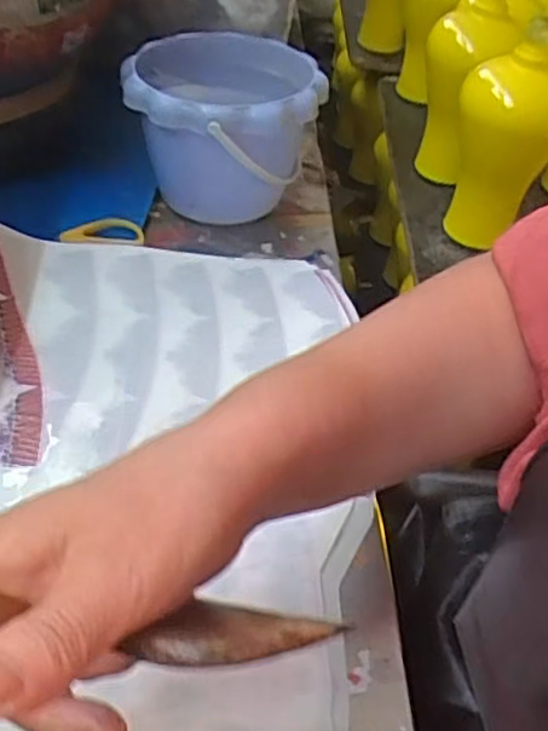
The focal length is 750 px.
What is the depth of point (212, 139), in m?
0.546
